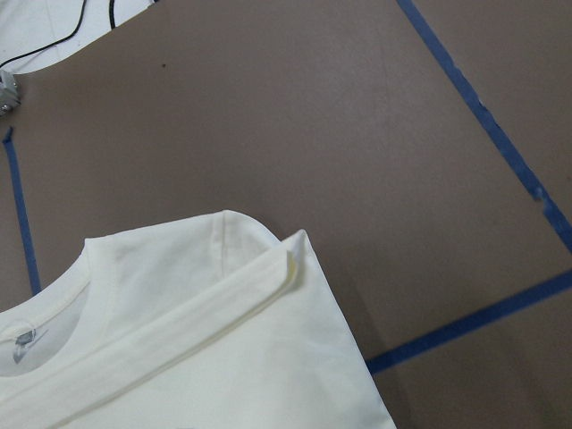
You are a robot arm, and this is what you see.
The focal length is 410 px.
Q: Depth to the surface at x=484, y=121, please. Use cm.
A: Approximately 30.1 cm.
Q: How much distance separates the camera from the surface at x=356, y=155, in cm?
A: Approximately 32.1 cm.
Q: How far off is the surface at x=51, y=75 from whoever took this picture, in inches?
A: Somewhere near 17.2 in.
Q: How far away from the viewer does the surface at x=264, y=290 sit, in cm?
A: Roughly 29.5 cm from the viewpoint.
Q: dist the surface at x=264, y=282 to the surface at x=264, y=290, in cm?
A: About 0.5 cm.
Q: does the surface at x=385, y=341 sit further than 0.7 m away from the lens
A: No
